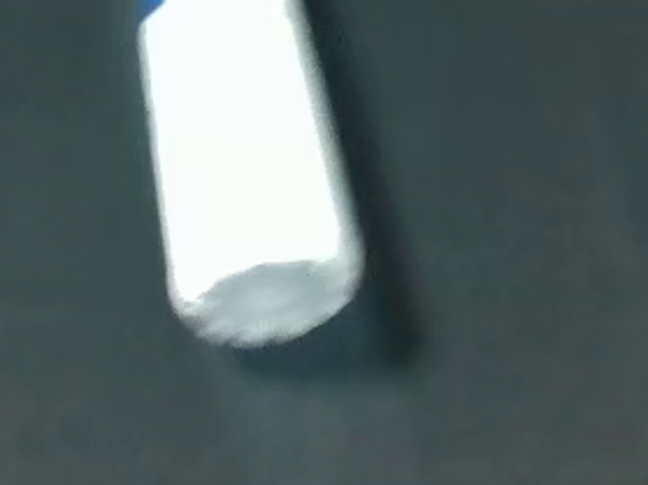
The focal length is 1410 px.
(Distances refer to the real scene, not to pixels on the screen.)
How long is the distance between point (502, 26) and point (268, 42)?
0.319 feet

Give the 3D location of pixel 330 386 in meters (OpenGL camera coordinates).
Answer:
(0.002, -0.041, -0.411)

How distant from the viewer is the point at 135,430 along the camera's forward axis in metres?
0.404

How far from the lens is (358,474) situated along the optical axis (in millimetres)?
397

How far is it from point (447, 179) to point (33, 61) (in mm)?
148

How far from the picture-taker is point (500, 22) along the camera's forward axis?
0.485m

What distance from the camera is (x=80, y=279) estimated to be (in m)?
0.431

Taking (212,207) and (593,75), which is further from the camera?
(593,75)

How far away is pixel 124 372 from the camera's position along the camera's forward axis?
16.29 inches

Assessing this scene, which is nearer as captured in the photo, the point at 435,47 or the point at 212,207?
the point at 212,207

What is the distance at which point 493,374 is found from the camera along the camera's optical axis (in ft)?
1.355

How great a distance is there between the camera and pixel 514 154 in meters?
0.455

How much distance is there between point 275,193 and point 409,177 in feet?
0.231

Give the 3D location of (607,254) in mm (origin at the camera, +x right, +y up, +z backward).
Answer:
(85, -3, -434)

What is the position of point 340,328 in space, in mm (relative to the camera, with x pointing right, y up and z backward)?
(5, -25, -421)

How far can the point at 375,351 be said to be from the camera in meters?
0.417

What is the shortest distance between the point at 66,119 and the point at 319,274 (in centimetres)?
11.9

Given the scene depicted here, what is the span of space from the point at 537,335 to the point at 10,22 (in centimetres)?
21.3

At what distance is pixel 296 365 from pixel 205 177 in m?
0.062

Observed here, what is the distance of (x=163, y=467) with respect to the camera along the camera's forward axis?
39.8cm
